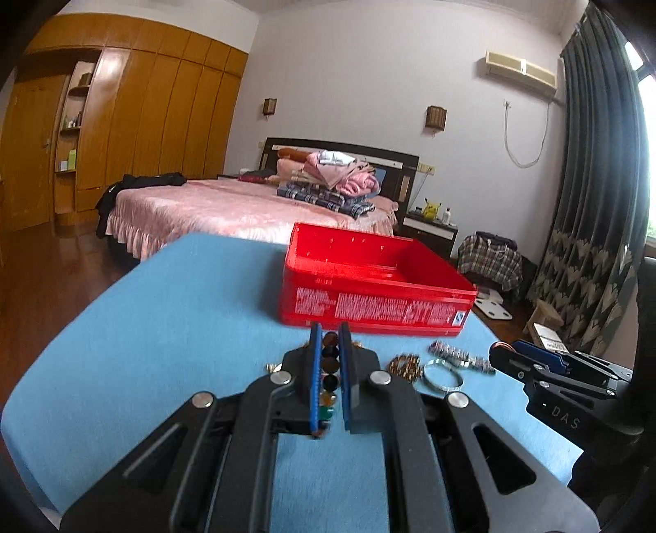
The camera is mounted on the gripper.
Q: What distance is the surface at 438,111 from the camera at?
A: ~75.6 inches.
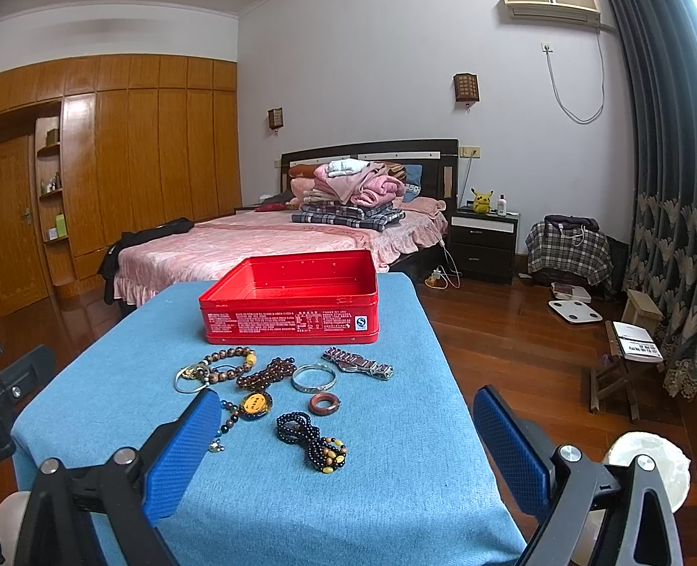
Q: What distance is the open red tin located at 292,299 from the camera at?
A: ~14.8 inches.
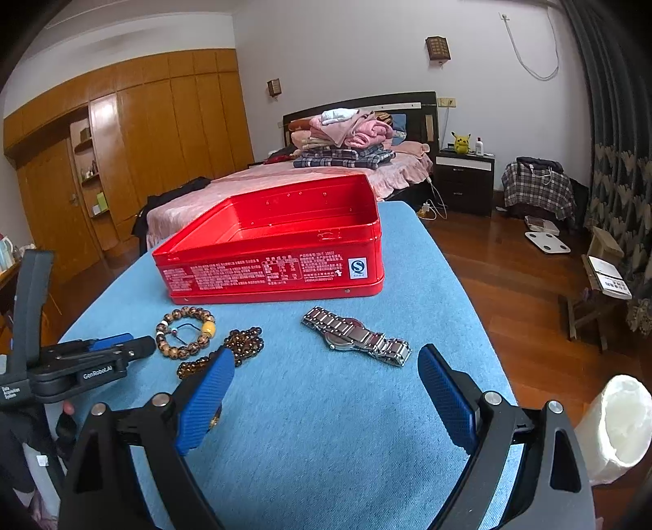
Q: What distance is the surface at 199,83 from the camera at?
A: ~91.2 inches.
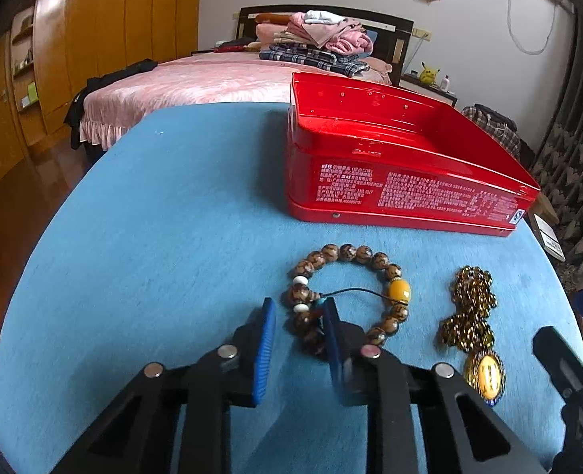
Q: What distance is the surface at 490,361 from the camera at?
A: ~3.7 inches.
